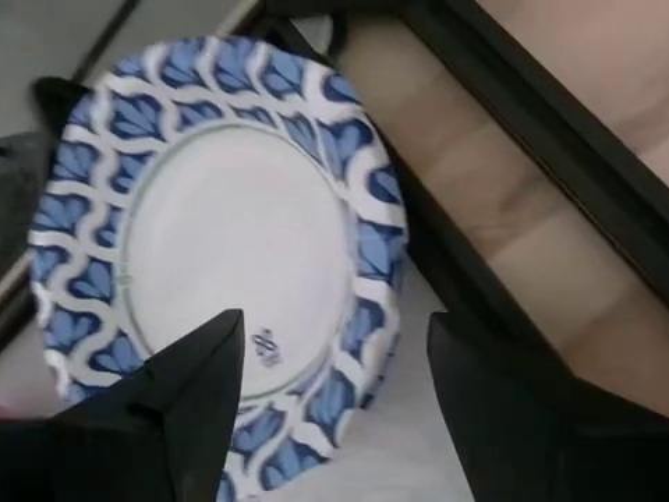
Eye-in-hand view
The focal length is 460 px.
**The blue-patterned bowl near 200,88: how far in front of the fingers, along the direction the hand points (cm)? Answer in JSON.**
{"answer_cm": 11.3}

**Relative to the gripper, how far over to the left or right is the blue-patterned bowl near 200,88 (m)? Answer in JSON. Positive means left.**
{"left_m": 0.052}

